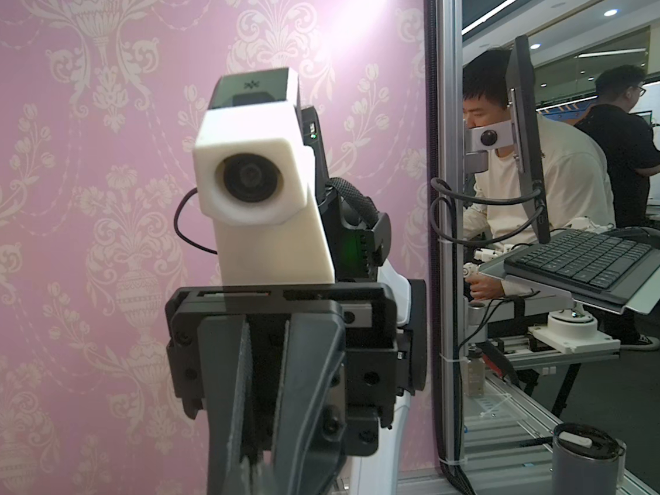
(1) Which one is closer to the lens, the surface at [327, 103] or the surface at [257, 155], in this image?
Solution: the surface at [257, 155]
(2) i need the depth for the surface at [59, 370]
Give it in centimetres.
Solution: 62.5 centimeters
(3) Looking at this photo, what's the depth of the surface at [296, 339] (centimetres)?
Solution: 14.4 centimeters
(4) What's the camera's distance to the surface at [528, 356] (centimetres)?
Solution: 120.5 centimeters
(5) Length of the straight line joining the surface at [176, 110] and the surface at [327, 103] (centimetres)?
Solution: 24.6 centimeters
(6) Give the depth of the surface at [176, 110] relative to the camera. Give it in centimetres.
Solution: 61.2 centimeters
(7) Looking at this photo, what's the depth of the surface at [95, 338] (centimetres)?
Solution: 63.2 centimeters
